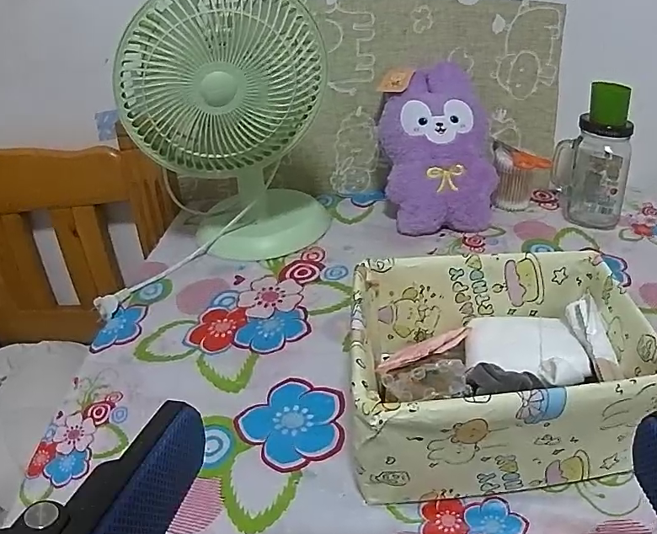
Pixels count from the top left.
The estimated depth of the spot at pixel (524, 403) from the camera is 251 mm.
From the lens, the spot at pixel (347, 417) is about 383 mm away.
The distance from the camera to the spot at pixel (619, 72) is 624 mm.
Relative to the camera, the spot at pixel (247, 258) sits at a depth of 603 mm.
